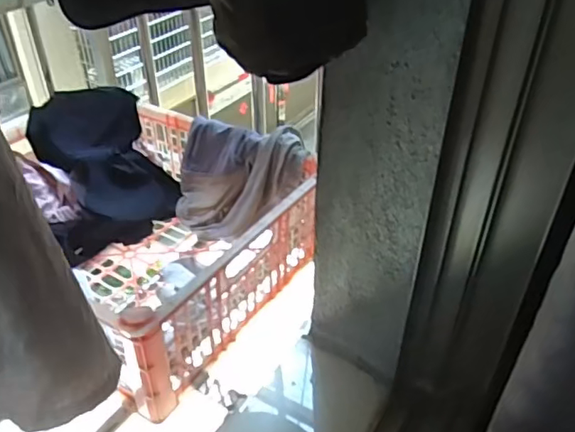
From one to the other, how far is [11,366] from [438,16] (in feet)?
1.09

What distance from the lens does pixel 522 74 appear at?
1.090 ft

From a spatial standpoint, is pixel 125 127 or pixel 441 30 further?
pixel 125 127

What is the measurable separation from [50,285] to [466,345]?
0.36 m

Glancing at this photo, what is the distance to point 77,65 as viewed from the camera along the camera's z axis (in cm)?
133.2

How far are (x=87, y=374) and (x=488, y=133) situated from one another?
29.8 centimetres

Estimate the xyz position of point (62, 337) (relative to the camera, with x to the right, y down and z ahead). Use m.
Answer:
(-0.119, 0.064, 0.283)

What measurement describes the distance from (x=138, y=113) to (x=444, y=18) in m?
0.60

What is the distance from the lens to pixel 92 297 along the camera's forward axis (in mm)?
683

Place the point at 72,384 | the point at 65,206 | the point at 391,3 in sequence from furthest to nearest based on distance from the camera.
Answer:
the point at 65,206 → the point at 391,3 → the point at 72,384

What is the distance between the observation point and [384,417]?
1.724 feet

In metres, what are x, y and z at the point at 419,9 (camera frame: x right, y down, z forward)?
(0.089, -0.139, 0.364)

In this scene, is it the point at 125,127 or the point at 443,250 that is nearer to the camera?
the point at 443,250

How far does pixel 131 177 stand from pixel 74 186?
0.270 ft

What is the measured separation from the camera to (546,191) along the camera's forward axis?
364 millimetres

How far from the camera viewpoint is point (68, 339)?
28.8 centimetres

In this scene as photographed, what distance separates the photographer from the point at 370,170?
45.5 centimetres

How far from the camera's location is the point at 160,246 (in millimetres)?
778

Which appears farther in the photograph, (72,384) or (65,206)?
(65,206)

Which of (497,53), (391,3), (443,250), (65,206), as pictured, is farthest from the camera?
(65,206)

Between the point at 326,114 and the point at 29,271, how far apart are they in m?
0.28

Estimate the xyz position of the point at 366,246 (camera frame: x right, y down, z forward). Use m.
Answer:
(0.073, 0.028, 0.502)

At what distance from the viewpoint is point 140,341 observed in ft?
1.57
